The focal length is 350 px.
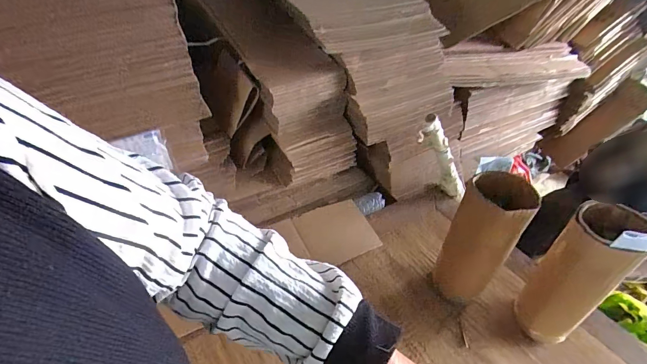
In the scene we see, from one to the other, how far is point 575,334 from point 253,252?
78.7 centimetres

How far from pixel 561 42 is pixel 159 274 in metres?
1.278

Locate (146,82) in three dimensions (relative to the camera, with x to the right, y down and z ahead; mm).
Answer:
(-348, -196, 678)

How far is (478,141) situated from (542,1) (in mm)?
419

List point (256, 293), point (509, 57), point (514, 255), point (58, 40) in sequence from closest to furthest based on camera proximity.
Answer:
point (256, 293)
point (58, 40)
point (514, 255)
point (509, 57)

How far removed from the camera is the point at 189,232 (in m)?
0.291

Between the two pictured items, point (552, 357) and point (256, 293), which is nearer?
point (256, 293)

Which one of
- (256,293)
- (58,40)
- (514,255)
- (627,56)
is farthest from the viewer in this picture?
(627,56)

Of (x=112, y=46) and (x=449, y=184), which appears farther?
(x=449, y=184)

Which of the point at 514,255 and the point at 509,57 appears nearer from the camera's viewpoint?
the point at 514,255

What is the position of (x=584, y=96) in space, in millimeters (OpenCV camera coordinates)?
(911, -297, 1206)

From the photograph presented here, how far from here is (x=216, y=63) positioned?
816 mm

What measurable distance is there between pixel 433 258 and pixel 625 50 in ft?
3.156

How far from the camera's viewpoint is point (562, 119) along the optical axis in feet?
4.289

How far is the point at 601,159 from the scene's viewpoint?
1104 mm

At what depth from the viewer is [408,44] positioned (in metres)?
0.797

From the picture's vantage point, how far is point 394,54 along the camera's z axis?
0.798m

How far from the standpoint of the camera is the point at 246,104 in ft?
2.720

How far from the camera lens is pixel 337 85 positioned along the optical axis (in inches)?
31.55

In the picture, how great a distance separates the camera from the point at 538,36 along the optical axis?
39.03 inches

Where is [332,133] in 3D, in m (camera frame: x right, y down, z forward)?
(0.022, -0.122, 0.871)

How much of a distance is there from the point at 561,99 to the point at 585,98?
83 mm

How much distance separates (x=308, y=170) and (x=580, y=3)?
0.865m
